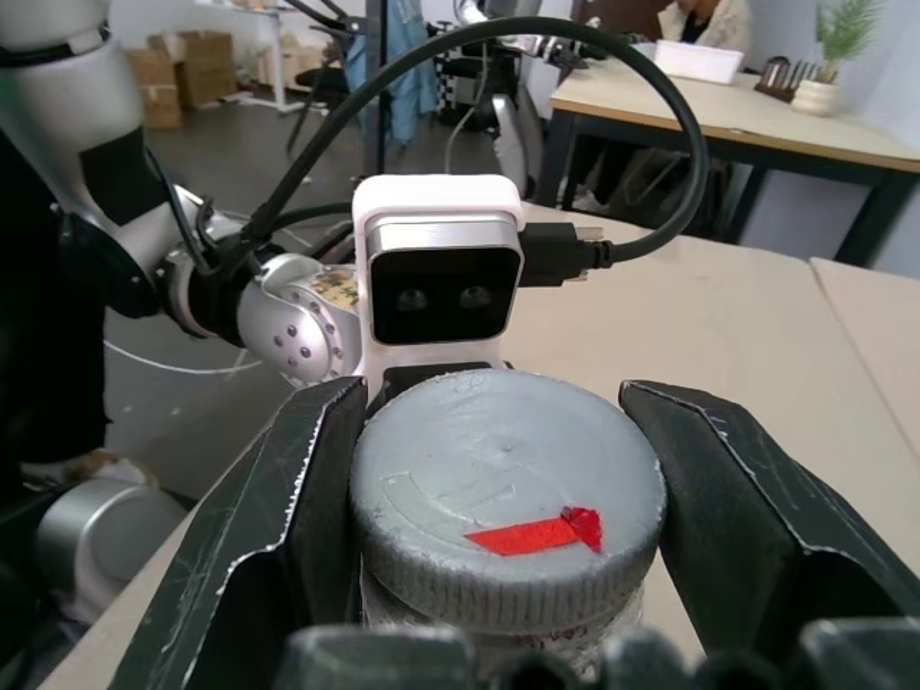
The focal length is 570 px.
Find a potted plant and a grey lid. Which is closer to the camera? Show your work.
Potted plant: pixel (841, 35), depth ≈ 122.6 cm
Grey lid: pixel (486, 449), depth ≈ 8.4 cm
Comparison: 8.4 < 122.6
Answer: grey lid
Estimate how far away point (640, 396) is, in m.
0.097
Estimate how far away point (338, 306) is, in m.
0.251
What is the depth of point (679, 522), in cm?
8.0
